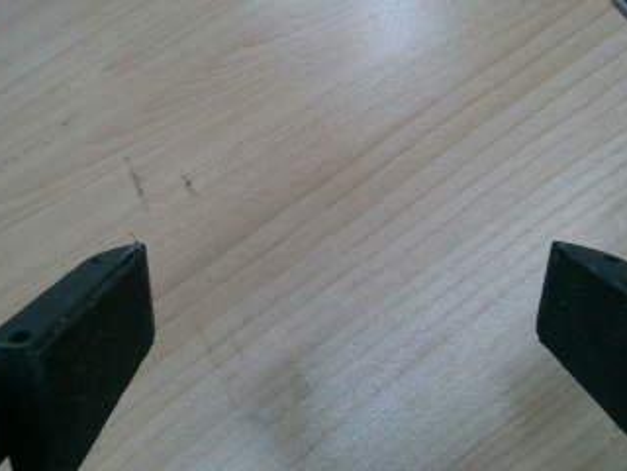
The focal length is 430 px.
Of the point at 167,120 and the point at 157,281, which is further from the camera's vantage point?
the point at 167,120

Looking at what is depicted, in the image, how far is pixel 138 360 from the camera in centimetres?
9.0

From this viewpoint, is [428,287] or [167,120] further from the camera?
[167,120]

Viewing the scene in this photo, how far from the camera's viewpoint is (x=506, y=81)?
0.18 meters

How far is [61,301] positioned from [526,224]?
0.14m

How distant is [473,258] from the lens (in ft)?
0.47

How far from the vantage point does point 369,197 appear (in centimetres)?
16.4

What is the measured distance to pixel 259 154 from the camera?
0.615 feet

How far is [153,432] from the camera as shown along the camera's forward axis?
0.14m

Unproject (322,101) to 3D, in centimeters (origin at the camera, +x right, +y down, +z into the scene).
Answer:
(0.4, -6.1, 19.5)

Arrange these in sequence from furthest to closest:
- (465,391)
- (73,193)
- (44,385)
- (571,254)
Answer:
1. (73,193)
2. (465,391)
3. (571,254)
4. (44,385)

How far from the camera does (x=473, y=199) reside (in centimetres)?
15.4

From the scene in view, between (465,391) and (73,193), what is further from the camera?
(73,193)

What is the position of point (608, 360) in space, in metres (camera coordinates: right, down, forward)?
(0.052, 0.022, 0.076)

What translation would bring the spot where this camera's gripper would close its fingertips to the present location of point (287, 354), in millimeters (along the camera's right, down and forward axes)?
(-14, 32, 28)

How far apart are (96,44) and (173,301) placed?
198 millimetres

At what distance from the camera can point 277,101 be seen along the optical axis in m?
0.20

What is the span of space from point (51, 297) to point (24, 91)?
0.824 ft

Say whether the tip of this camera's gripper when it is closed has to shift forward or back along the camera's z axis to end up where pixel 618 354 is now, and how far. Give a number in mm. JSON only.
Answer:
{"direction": "back", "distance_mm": 40}

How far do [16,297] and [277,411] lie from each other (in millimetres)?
129

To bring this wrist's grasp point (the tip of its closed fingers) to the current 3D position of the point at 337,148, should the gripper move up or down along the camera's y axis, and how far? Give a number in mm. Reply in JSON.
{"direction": "up", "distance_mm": 44}

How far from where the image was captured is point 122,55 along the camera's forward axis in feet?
0.82

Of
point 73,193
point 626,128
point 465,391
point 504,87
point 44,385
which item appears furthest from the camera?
point 73,193

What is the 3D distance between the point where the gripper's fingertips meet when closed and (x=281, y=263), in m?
0.05

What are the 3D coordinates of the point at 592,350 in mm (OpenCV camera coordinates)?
(51, 21, 79)

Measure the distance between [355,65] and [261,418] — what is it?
0.16 metres

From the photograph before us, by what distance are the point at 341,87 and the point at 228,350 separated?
126mm
